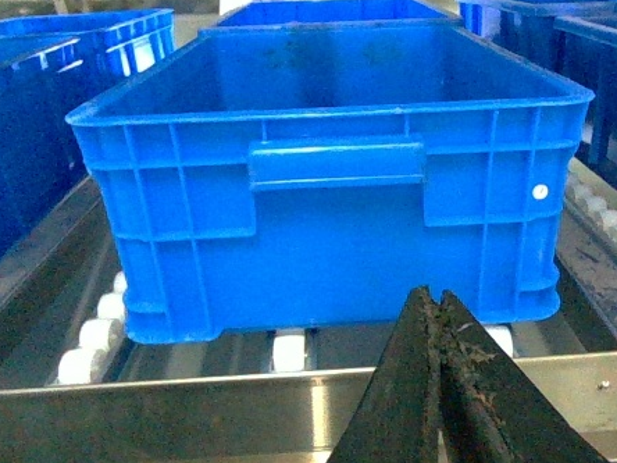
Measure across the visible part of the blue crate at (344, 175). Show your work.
Physical size ≈ 29.2 cm
Opposite edges: (102, 191), (568, 162)
Apparent size = √((568 − 102)² + (191 − 162)²) = 467 px
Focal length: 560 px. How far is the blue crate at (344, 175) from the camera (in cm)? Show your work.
Distance from the camera = focal length × physical size / apparent size = 560 × 29.2 / 467 = 35.0 cm
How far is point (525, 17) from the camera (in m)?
0.827
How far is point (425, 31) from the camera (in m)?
0.725
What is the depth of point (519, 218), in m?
0.361
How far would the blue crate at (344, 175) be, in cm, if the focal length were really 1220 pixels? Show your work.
Distance from the camera = focal length × physical size / apparent size = 1220 × 29.2 / 467 = 76.3 cm
